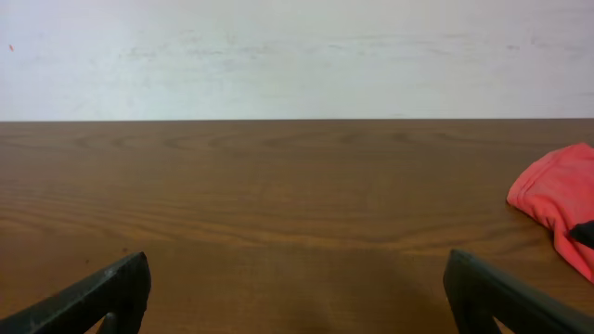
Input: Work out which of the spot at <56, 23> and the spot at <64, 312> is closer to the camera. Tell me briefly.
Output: That's the spot at <64, 312>.
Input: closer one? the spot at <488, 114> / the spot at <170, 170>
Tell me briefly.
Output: The spot at <170, 170>.
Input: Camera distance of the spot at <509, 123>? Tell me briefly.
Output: Around 549 millimetres.
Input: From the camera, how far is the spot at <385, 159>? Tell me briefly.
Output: 471 millimetres, roughly.
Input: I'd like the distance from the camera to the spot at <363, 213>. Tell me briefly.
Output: Around 365 millimetres.
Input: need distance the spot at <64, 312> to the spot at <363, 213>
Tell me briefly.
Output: They're about 331 millimetres apart.
